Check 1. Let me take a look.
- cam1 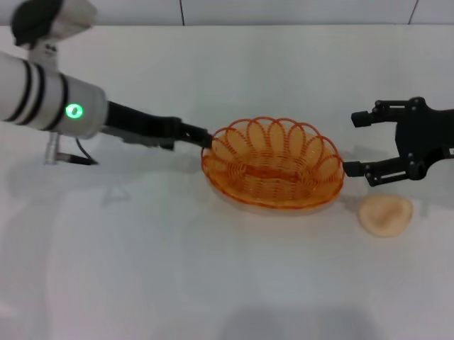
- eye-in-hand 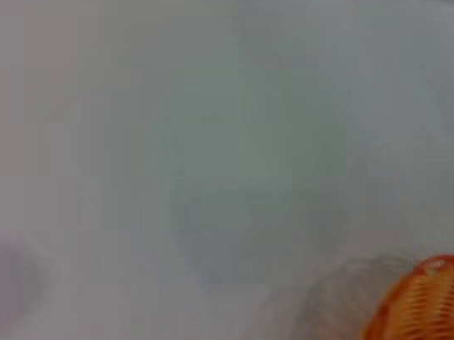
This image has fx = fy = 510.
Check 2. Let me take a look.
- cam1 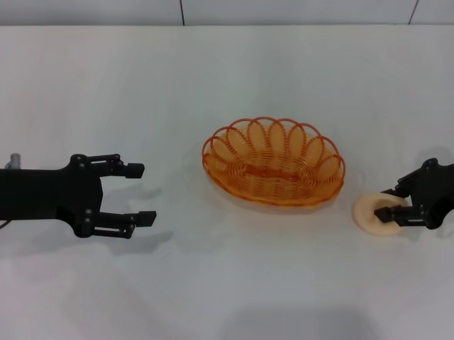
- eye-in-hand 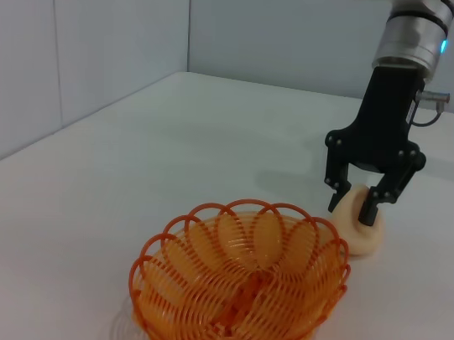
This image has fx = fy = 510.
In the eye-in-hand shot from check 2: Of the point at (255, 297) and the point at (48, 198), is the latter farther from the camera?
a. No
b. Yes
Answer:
b
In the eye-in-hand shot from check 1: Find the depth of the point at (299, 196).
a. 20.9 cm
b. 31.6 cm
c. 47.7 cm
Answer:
b
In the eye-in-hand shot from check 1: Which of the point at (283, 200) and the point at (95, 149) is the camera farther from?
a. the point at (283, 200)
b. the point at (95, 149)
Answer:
a
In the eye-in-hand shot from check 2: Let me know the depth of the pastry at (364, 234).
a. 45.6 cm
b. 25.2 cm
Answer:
a
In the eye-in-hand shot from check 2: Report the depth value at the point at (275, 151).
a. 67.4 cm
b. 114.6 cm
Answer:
a
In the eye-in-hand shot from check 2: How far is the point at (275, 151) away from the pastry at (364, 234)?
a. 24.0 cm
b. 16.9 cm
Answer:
a
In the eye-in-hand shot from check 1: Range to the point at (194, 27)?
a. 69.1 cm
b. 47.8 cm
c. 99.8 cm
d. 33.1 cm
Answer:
d
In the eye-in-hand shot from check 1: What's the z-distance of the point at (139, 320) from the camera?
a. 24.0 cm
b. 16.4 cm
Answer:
a
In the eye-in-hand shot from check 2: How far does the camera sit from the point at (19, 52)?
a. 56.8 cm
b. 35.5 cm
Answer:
a
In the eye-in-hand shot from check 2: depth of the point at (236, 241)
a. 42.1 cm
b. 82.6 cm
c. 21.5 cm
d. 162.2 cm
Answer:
a
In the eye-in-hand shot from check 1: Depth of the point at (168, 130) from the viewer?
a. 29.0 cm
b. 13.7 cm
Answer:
a
